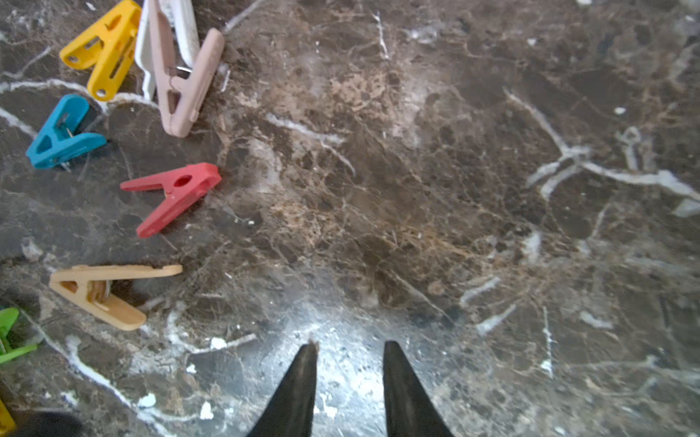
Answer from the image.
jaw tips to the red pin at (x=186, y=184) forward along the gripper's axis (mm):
72
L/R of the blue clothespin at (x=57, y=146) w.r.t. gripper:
left
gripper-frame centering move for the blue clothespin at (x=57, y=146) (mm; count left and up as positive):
(+176, +58)
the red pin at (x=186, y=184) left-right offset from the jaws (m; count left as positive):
+0.095
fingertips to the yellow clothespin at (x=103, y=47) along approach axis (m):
0.114
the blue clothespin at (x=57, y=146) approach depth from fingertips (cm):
8.5
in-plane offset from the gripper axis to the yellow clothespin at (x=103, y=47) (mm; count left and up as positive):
(+152, +108)
